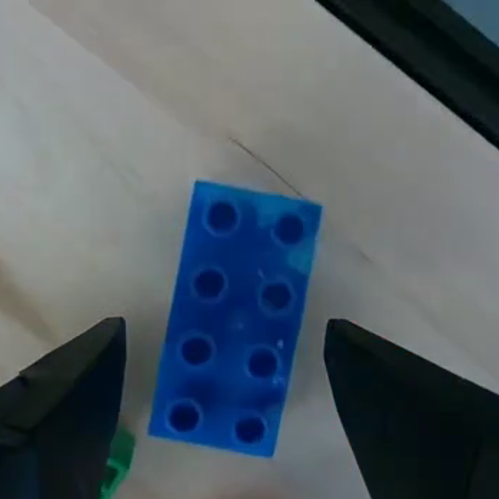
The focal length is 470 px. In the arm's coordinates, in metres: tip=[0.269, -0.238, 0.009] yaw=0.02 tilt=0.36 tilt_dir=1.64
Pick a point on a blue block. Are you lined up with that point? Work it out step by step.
Blue block: at (239, 318)
Going straight down, the gripper lands at: (233, 340)
Error right in the picture ≈ 0.002 m
Error up in the picture ≈ 0.006 m
Picture right, in the arm's axes = (cos(yaw), sin(yaw)) = (cos(0.02), sin(0.02)) = (1.000, 0.020)
Picture up, in the arm's axes = (-sin(yaw), cos(yaw)) = (-0.020, 1.000)
Move = error right × picture right + error up × picture up = 0.002 × (1.000, 0.020) + 0.006 × (-0.020, 1.000) = (0.002, 0.006) m
Goal = tip + move = (0.269, -0.238) + (0.002, 0.006) = (0.271, -0.232) m
Length of the move = √(0.002² + 0.006²) = 0.006 m
Lined up (within 0.02 m)? 0.006 < 0.02, so yes
